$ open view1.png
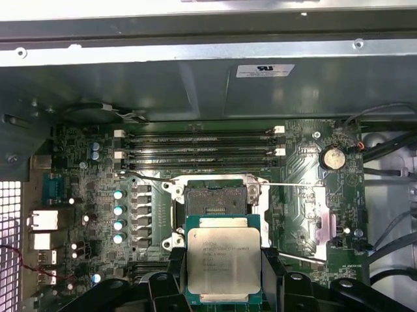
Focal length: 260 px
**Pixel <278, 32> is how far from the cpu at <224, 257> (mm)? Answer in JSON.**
{"answer_mm": 121}

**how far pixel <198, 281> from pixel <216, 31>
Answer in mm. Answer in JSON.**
{"answer_mm": 133}

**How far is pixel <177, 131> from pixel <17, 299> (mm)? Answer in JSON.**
{"answer_mm": 194}

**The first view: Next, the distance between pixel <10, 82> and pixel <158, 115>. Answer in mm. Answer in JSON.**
{"answer_mm": 116}

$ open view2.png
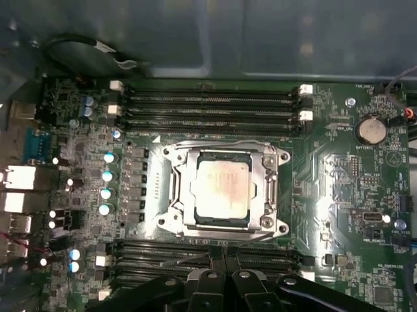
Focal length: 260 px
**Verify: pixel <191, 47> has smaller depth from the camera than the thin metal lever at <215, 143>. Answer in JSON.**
{"answer": true}

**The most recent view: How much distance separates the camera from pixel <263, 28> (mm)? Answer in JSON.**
{"answer_mm": 148}

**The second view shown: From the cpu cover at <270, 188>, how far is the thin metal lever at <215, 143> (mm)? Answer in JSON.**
{"answer_mm": 55}

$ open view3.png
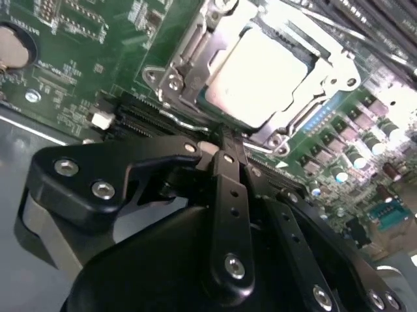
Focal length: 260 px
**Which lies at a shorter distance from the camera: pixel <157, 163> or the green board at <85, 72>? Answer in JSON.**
{"answer": "pixel <157, 163>"}

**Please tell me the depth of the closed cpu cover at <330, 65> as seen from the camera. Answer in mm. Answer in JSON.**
{"answer_mm": 129}

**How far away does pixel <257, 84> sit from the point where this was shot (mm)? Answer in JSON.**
{"answer_mm": 134}

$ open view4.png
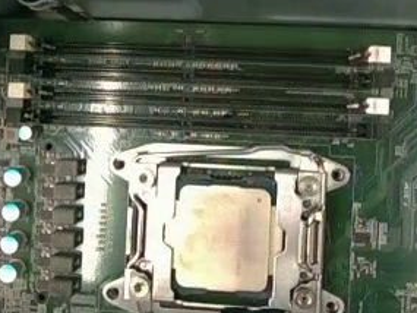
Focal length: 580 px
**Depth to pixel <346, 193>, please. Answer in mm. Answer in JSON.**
{"answer_mm": 248}

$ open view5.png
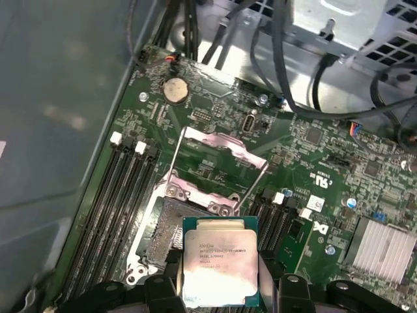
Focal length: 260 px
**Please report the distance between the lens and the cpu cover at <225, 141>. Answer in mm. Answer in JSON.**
{"answer_mm": 215}

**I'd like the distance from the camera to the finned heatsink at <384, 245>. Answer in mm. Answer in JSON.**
{"answer_mm": 211}

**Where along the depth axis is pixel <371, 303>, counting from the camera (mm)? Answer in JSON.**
{"answer_mm": 93}

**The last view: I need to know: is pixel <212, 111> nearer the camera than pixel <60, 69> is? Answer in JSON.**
{"answer": false}

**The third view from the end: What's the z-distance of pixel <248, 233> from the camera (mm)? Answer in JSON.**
{"answer_mm": 76}

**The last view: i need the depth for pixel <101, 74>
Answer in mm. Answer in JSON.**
{"answer_mm": 172}

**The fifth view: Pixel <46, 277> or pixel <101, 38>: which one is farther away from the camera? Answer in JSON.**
{"answer": "pixel <46, 277>"}

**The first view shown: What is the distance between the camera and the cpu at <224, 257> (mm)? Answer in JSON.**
{"answer_mm": 152}

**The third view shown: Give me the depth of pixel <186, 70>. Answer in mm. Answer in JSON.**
{"answer_mm": 132}

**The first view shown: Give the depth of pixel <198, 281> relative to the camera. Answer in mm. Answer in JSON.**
{"answer_mm": 151}

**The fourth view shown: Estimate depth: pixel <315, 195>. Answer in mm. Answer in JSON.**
{"answer_mm": 243}

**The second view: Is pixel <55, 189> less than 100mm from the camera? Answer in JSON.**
{"answer": false}

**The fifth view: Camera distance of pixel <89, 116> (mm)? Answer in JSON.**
{"answer_mm": 179}

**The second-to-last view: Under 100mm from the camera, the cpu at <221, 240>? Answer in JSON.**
{"answer": false}

